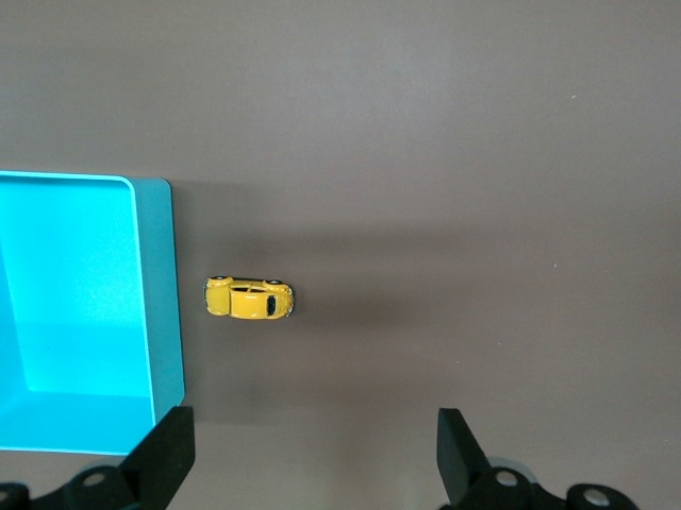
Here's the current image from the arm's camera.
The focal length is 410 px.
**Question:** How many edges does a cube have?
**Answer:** Twelve edges

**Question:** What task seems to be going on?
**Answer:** Picking up a toy car, perhaps to put it in the bin

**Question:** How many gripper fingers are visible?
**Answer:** There are two gripper fingers visible.

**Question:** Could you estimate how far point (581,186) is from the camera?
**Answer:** around 477 millimeters

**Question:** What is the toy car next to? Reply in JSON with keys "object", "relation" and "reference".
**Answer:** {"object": "toy car", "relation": "next to", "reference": "blue bin"}

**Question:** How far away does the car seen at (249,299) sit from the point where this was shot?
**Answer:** around 492 millimeters

